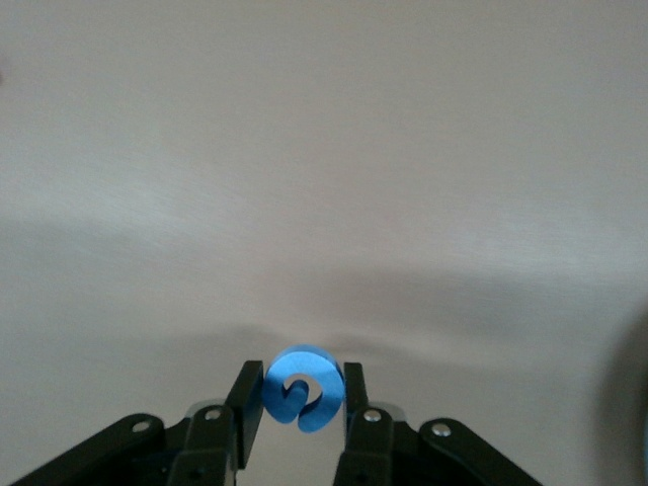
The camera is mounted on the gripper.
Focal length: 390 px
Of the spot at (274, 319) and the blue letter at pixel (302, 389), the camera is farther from the spot at (274, 319).
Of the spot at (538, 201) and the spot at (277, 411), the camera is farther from the spot at (538, 201).
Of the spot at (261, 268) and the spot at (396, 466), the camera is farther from the spot at (261, 268).
